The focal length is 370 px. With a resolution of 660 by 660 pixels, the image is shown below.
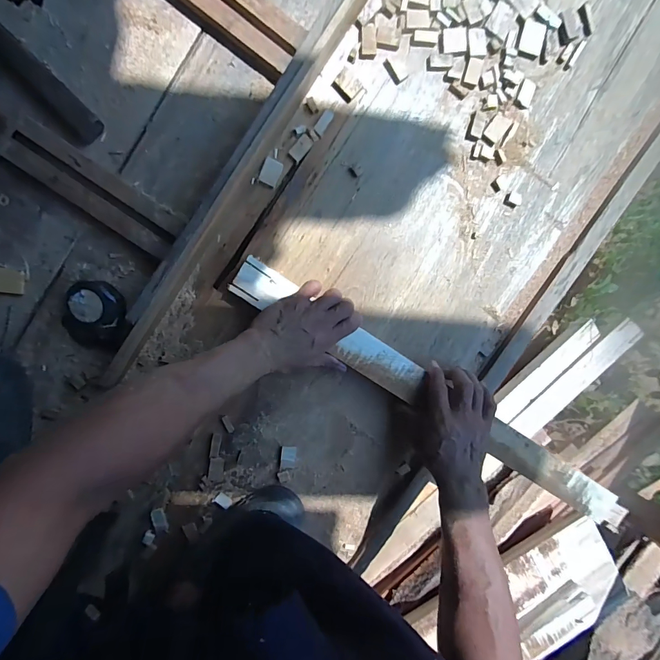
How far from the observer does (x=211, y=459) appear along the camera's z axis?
0.51 meters

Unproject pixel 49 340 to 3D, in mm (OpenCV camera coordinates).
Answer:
(-371, 16, 480)

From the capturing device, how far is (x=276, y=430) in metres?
0.52

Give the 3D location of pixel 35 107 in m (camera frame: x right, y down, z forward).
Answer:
(-0.351, -0.262, 0.453)

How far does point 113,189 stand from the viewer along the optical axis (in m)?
0.47

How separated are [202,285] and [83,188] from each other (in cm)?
17.7

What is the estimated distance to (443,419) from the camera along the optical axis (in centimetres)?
46.5

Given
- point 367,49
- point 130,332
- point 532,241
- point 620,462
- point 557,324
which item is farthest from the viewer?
point 557,324

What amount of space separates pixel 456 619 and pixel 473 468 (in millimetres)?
165

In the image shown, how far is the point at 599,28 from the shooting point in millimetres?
550

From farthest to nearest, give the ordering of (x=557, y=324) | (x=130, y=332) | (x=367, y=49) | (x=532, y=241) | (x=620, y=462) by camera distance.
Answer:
1. (x=557, y=324)
2. (x=620, y=462)
3. (x=532, y=241)
4. (x=367, y=49)
5. (x=130, y=332)

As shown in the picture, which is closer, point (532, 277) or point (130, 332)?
point (130, 332)

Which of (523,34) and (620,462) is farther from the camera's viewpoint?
(620,462)

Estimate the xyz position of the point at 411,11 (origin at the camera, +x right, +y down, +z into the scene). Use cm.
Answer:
(10.3, -40.4, 50.8)

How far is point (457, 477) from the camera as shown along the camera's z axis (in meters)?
0.45

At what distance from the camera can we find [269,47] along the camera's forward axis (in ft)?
1.55

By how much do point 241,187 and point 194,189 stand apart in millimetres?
60

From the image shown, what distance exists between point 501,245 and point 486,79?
218 millimetres

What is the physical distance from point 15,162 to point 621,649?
1361mm

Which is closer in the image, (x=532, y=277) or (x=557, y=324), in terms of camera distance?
(x=532, y=277)

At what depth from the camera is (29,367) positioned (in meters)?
0.48

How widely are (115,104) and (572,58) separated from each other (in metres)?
0.61

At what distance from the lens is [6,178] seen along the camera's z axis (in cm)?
45.5
